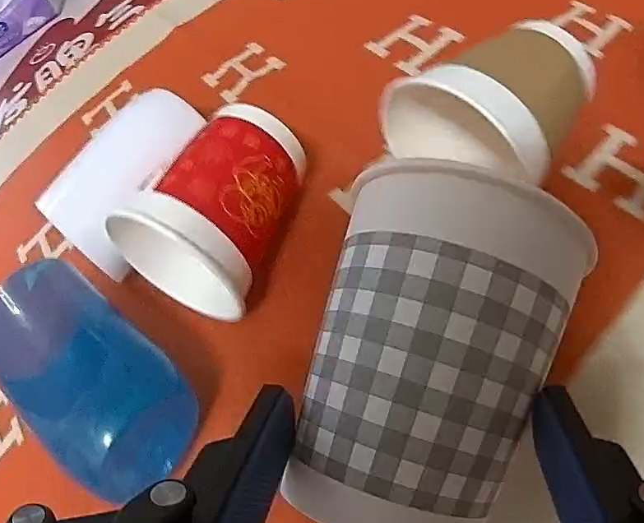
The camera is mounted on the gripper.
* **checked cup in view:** Yep
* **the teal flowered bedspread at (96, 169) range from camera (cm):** Can't see any teal flowered bedspread
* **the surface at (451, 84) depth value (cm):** 17.8
